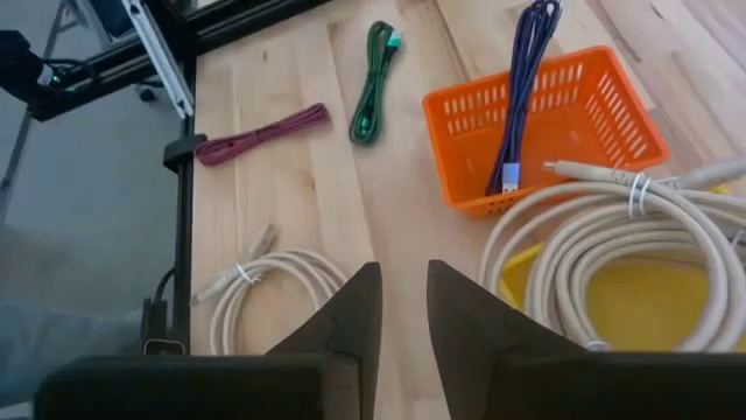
* **TCP vertical move in camera frame for the orange basket at (589, 126):** Up
* **TCP vertical move in camera frame for the yellow basket at (646, 293):** Down
